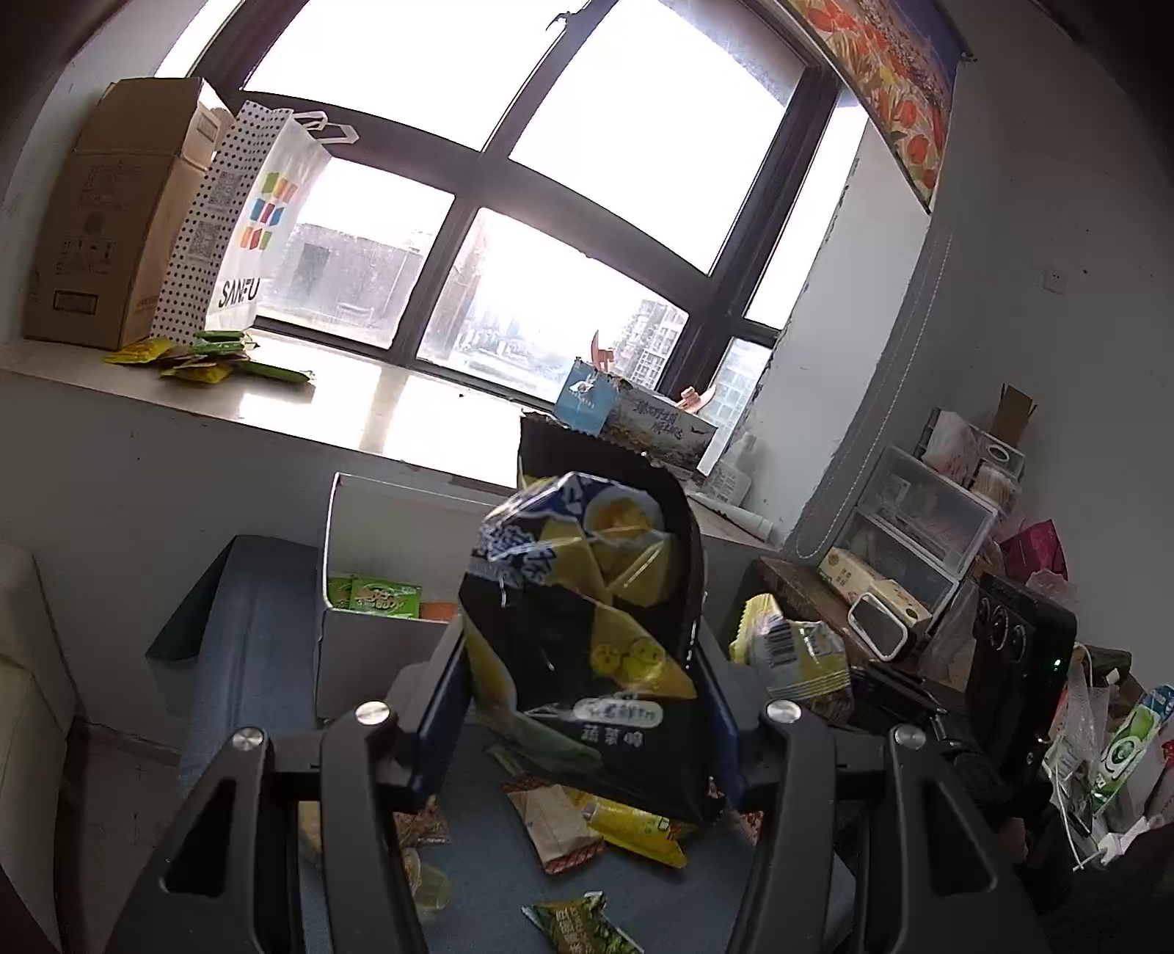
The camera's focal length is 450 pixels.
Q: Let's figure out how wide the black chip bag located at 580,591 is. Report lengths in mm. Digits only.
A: 50
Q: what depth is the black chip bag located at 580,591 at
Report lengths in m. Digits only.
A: 0.092
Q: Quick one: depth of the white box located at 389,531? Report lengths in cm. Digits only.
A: 45.9
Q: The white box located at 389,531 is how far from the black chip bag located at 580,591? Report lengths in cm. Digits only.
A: 42.0
